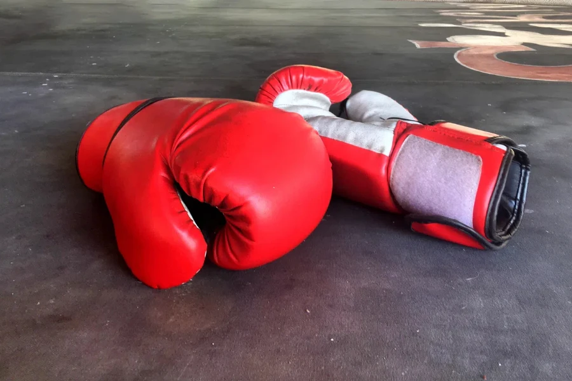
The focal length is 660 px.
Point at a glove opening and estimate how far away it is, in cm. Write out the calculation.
Position in the image: (509, 194)
Endpoints: (499, 240), (519, 148)
Span in pixels = √((519 − 499)² + (240 − 148)²) = 94 px
True span ≈ 9.5 cm
Depth = focal length × true span ÷ span in pixels = 660 × 9.5 ÷ 94 = 66.7 cm
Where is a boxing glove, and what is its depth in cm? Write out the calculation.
Position in the image: (410, 160)
Endpoints: (264, 82), (521, 220)
Span in pixels = √((521 − 264)² + (220 − 82)²) = 292 px
True span ≈ 29.9 cm
Depth = focal length × true span ÷ span in pixels = 660 × 29.9 ÷ 292 = 67.6 cm
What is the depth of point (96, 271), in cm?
65.3
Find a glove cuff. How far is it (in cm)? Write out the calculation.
Position in the image: (459, 183)
Endpoints: (393, 152), (523, 214)
Span in pixels = √((523 − 393)² + (214 − 152)²) = 144 px
True span ≈ 14.4 cm
Depth = focal length × true span ÷ span in pixels = 660 × 14.4 ÷ 144 = 66.0 cm
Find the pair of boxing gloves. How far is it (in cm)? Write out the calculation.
Position in the image: (289, 173)
Endpoints: (82, 180), (527, 167)
Span in pixels = √((527 − 82)² + (180 − 167)²) = 445 px
True span ≈ 42.8 cm
Depth = focal length × true span ÷ span in pixels = 660 × 42.8 ÷ 445 = 63.5 cm
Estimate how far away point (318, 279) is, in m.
0.647
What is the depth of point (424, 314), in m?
0.606
